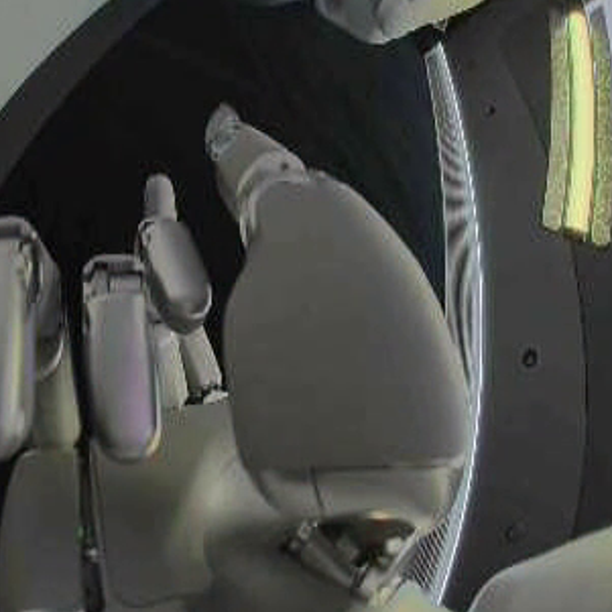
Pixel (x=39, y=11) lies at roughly 7.2cm from the camera.
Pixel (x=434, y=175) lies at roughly 198.0cm from the camera.
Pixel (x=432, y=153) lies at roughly 200.9cm from the camera.
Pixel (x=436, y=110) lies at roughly 224.7cm from the camera.
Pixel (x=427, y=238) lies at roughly 175.4cm from the camera.
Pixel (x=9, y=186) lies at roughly 13.9cm from the camera.
